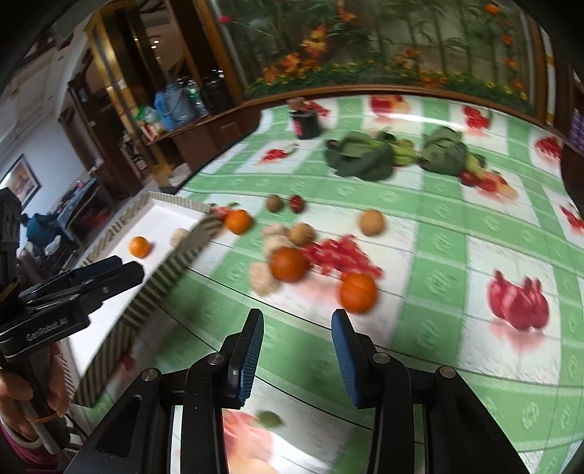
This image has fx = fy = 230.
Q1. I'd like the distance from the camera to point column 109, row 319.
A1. ~23.4cm

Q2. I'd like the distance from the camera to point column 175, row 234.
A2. ~26.9cm

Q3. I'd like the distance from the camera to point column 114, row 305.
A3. ~24.8cm

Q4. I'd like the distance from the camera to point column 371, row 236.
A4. ~22.0cm

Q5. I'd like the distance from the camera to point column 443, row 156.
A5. ~24.2cm

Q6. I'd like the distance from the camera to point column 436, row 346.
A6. ~13.8cm

